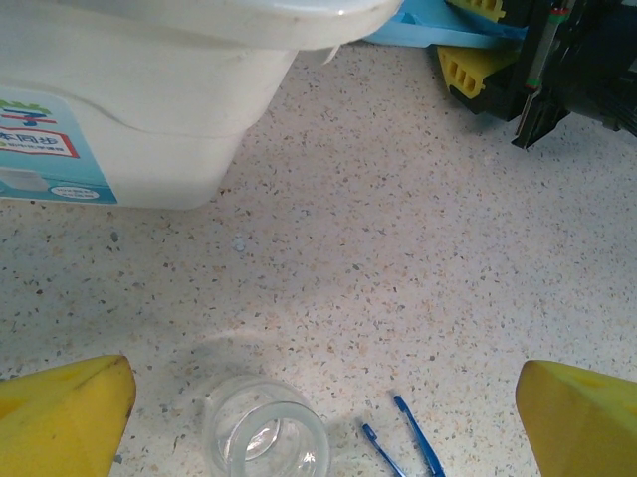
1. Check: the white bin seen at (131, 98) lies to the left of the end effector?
yes
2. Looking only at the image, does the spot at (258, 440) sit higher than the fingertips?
no
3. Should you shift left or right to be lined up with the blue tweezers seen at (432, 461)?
right
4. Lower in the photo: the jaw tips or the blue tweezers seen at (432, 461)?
the blue tweezers seen at (432, 461)
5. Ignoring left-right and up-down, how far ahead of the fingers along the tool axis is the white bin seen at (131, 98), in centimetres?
about 3.3 cm
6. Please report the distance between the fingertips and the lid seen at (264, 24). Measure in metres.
about 0.076 m
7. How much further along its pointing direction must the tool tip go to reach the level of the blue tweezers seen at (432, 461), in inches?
about 2.7 in
